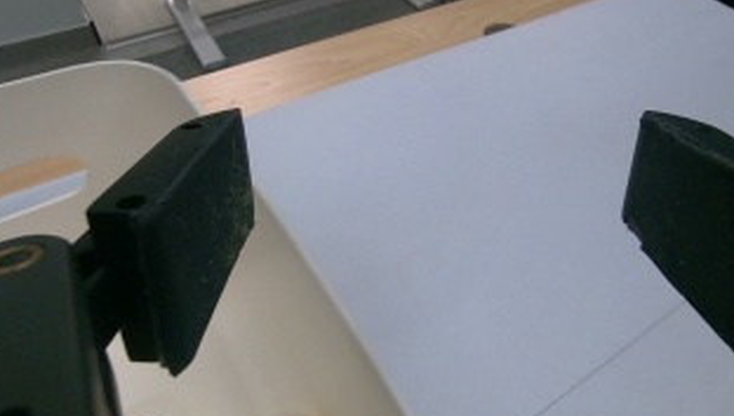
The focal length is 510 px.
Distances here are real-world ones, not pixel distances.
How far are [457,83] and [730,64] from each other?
0.294m

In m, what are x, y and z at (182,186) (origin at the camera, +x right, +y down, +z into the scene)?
(-0.028, -0.003, 0.080)

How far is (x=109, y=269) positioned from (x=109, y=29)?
6.839 ft

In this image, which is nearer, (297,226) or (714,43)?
(297,226)

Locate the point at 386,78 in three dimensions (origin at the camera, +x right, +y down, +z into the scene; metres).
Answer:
(0.019, -0.117, 0.456)

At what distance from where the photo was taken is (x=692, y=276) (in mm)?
85

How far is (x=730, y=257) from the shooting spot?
76mm

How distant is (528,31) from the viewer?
0.521m

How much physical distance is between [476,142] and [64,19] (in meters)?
1.739

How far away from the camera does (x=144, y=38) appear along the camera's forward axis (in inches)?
70.66

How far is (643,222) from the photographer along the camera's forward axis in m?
0.099

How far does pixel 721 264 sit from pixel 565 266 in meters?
0.257

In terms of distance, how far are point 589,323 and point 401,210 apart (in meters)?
0.140

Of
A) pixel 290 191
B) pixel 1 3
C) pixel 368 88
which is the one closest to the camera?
pixel 290 191

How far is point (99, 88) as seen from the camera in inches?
8.67

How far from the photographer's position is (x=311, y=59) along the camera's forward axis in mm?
515

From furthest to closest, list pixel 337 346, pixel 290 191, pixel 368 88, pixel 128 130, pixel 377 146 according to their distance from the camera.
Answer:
1. pixel 368 88
2. pixel 377 146
3. pixel 290 191
4. pixel 128 130
5. pixel 337 346

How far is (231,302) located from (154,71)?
0.137 m

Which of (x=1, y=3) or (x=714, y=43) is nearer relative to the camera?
(x=714, y=43)

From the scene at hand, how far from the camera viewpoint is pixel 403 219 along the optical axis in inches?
13.72

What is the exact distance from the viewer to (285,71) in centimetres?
50.2

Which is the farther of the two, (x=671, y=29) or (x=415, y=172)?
(x=671, y=29)

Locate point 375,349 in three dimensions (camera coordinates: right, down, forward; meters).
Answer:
(0.005, 0.078, 0.287)
